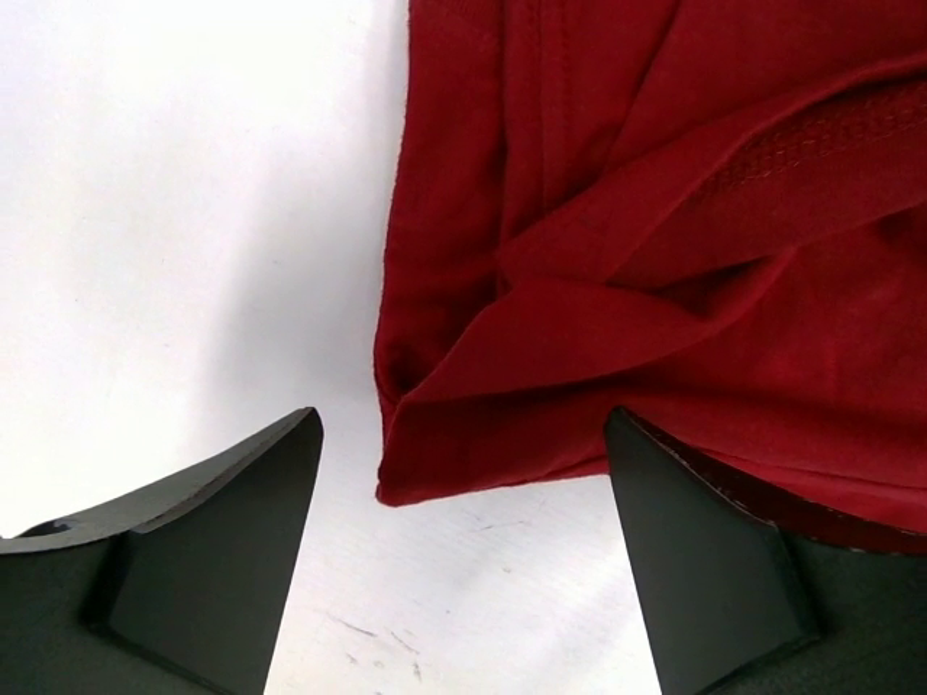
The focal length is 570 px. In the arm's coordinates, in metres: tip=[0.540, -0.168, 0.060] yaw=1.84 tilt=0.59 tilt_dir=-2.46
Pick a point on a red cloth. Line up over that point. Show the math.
Red cloth: at (658, 216)
Going straight down, the gripper lands at: (475, 396)
Offset right in the picture ≈ 0.045 m
Offset up in the picture ≈ 0.053 m
Picture right, in the arm's axes = (cos(yaw), sin(yaw)) = (cos(1.84), sin(1.84)) = (-0.266, 0.964)
Picture up, in the arm's axes = (-sin(yaw), cos(yaw)) = (-0.964, -0.266)
Move = offset right × picture right + offset up × picture up = 0.045 × (-0.266, 0.964) + 0.053 × (-0.964, -0.266) = (-0.063, 0.029) m
Goal = tip + move = (0.540, -0.168) + (-0.063, 0.029) = (0.477, -0.139) m
Distance to move = √((-0.063)² + 0.029²) = 0.069 m
Lined up before the move (within 0.02 m)? 0.069 ≥ 0.02, so no
